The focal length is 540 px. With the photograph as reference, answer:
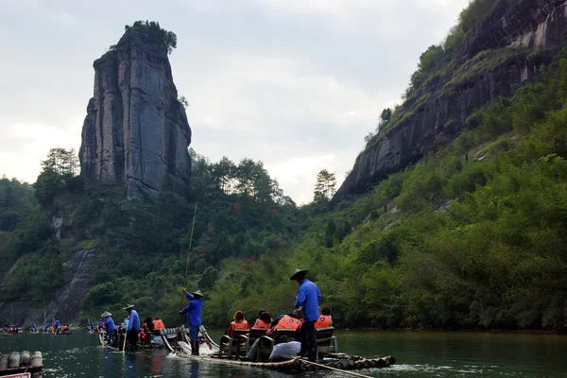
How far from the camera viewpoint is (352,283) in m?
37.9

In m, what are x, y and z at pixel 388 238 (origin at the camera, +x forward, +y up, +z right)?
(39.62, -3.62, 7.68)

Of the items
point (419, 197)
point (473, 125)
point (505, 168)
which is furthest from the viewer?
point (473, 125)

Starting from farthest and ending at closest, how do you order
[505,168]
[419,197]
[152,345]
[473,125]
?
[473,125]
[419,197]
[505,168]
[152,345]

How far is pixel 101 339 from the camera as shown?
28.6 meters

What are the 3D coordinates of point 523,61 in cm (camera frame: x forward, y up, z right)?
(6303, 1474, 2779)

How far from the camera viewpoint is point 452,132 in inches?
2813

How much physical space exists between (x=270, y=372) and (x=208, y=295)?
4957 cm

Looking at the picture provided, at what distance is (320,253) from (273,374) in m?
36.5

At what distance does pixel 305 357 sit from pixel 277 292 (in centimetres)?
3279

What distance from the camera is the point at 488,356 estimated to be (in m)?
14.5

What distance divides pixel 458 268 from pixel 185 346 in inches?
598

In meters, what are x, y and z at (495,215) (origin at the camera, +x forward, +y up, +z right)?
(29.44, -1.46, 11.49)

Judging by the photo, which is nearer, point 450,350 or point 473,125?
point 450,350

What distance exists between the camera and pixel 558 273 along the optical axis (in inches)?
869

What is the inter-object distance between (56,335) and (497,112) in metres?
52.0

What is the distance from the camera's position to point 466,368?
12180 mm

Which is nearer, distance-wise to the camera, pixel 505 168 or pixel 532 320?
pixel 532 320

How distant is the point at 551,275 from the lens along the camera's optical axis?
2214 centimetres

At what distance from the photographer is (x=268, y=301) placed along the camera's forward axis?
45875 mm

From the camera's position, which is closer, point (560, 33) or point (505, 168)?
point (505, 168)

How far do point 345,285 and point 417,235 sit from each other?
20.9ft

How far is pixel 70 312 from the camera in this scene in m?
79.8
